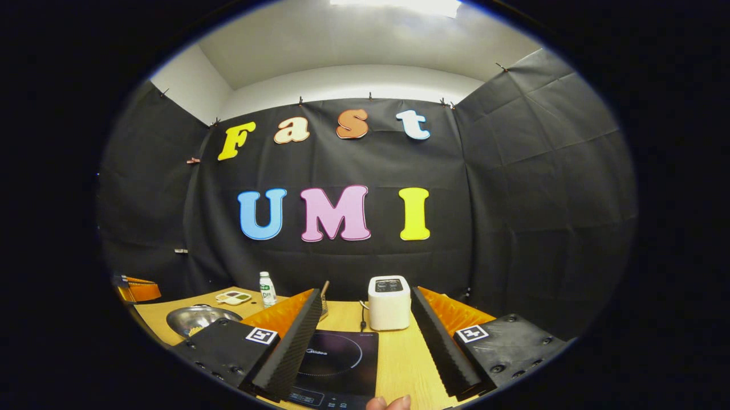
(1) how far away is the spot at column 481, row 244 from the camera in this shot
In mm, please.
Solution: 892
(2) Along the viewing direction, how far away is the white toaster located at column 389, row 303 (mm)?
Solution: 474
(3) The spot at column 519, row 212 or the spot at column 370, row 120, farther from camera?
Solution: spot at column 370, row 120
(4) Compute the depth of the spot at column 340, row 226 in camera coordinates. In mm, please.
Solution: 951
